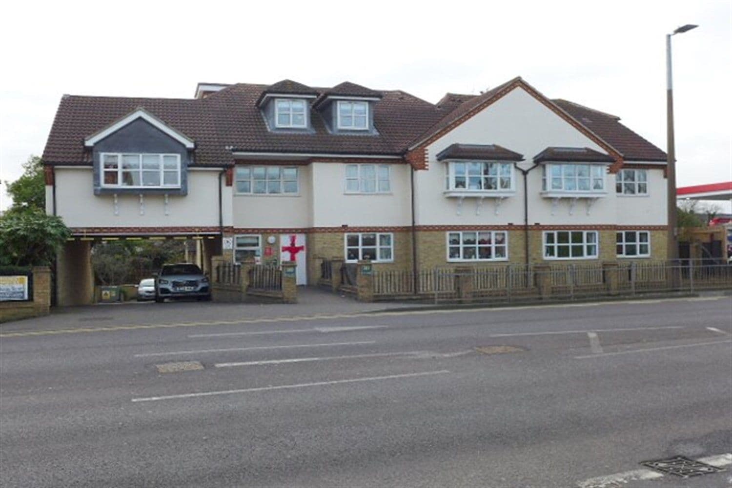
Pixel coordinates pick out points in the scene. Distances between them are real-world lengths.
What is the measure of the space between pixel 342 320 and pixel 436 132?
1468 centimetres

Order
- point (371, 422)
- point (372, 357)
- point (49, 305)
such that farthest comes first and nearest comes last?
point (49, 305) > point (372, 357) > point (371, 422)

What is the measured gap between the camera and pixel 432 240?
3138 centimetres

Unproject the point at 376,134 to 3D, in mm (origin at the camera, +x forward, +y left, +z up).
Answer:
(32750, -492, 4907)

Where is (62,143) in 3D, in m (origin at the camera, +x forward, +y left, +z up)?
(27.91, 11.59, 3.83)

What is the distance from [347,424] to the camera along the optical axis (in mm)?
7570

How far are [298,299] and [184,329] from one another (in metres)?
8.15

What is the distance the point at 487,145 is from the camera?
32281 millimetres

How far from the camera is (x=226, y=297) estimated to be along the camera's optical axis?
2681 centimetres

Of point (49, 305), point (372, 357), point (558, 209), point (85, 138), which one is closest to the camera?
point (372, 357)

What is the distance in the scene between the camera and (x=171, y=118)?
30828 mm

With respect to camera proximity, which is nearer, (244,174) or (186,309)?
(186,309)

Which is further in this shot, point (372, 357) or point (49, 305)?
point (49, 305)

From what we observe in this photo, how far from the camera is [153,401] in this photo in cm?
870

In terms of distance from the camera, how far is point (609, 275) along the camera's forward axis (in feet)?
89.1

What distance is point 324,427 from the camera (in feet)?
24.4

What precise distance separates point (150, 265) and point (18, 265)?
1492 inches

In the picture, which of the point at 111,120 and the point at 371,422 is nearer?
the point at 371,422

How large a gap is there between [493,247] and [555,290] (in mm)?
6318

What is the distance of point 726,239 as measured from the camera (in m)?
36.2

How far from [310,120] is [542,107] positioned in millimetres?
10629

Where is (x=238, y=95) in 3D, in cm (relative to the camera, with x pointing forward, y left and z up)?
(3481, 605, 705)

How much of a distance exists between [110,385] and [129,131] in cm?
1956
